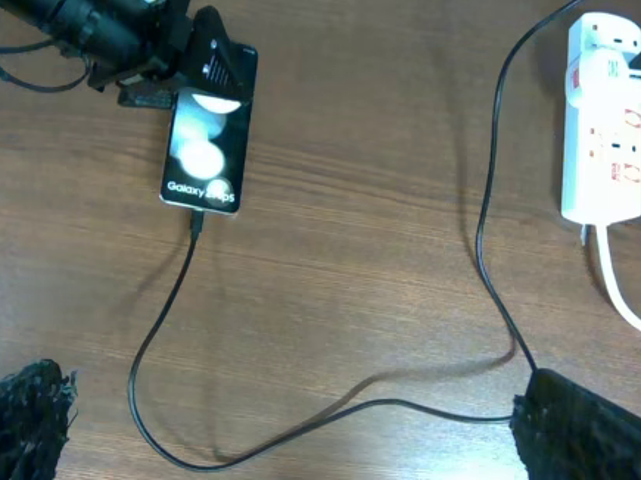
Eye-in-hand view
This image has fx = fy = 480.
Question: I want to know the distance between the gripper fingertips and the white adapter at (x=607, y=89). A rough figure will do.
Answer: 45cm.

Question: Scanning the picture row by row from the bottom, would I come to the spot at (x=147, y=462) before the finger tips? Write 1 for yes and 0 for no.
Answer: 1.

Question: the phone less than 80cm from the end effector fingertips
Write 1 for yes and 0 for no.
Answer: 1

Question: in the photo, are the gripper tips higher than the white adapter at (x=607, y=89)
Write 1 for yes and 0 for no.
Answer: 0.

